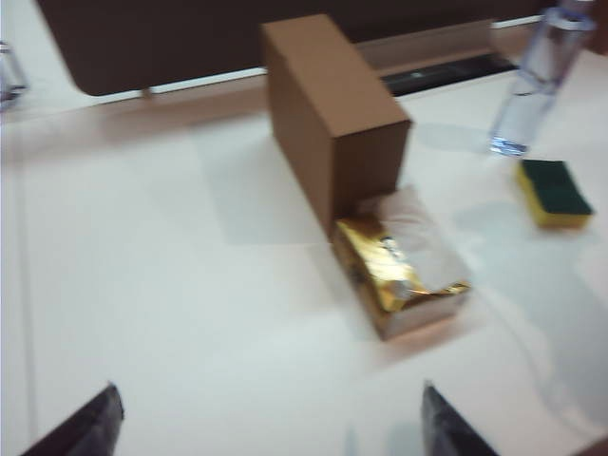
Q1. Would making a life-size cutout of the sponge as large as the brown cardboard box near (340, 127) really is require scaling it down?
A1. no

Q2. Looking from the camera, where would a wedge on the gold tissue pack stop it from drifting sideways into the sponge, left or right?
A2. right

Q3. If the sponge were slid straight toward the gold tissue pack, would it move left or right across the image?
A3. left

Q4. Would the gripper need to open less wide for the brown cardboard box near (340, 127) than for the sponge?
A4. no

